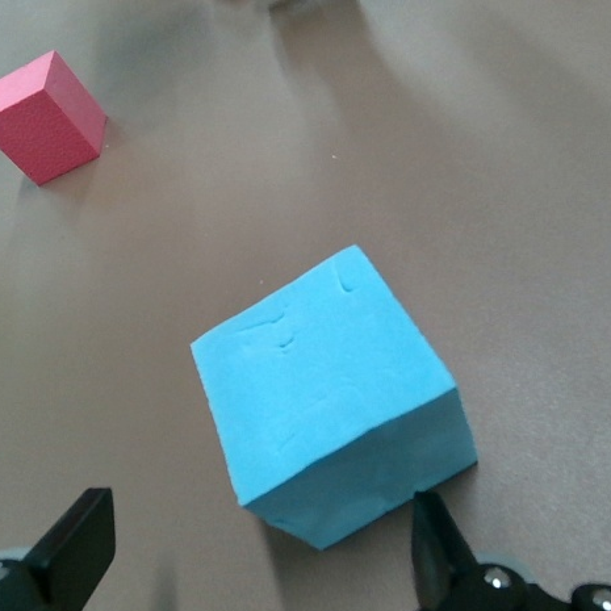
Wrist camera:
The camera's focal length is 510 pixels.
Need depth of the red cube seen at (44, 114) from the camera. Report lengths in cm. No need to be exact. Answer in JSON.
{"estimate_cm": 35}
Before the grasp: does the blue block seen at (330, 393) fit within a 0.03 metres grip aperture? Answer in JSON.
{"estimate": false}
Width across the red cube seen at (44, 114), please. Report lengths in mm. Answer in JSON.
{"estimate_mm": 81}
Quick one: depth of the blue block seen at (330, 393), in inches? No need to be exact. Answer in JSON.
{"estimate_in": 5}
